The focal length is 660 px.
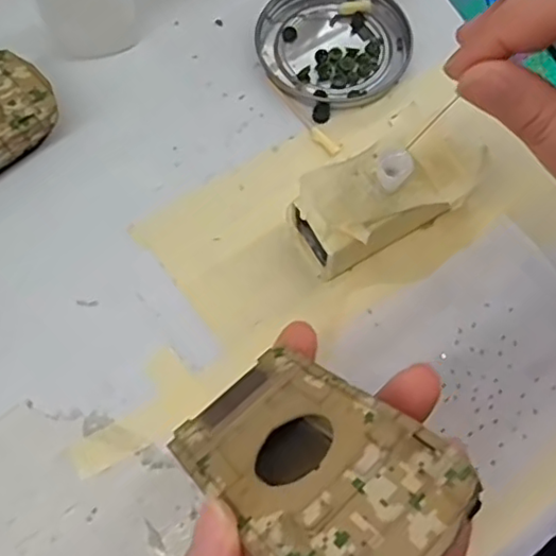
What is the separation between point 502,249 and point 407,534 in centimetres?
17.4

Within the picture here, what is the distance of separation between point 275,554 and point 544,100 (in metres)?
0.14

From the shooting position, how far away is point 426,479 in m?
0.16

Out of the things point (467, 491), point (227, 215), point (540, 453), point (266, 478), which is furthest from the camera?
point (227, 215)

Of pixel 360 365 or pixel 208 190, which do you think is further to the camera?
pixel 208 190

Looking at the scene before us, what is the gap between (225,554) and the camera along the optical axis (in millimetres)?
169

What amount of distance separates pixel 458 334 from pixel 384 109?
0.12m

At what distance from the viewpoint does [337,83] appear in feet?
1.07

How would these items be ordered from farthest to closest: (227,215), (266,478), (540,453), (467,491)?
(227,215) → (540,453) → (266,478) → (467,491)

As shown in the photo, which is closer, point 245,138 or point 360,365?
point 360,365

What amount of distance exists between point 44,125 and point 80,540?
0.575ft

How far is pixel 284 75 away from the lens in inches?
12.84

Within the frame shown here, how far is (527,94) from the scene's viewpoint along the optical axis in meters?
0.18

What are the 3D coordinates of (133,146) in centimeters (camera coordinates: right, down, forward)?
(-7.0, -6.4, 31.5)

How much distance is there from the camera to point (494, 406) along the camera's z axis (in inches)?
10.70

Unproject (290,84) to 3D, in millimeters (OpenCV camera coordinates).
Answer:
(6, -99, 325)

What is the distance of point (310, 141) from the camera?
31.5 cm

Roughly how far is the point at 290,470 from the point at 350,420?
0.81 inches

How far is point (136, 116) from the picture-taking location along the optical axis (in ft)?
1.05

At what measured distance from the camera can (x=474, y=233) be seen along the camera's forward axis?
29.5 centimetres

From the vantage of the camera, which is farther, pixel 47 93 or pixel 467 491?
pixel 47 93

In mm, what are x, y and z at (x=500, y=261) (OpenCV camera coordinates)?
(100, -8, 290)

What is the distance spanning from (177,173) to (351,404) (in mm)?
164
